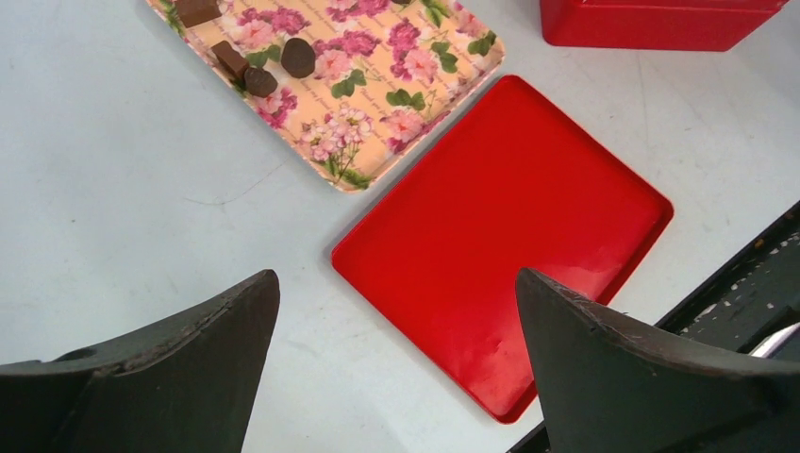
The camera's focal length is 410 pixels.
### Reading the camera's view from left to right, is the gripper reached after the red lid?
no

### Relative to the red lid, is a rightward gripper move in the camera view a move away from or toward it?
toward

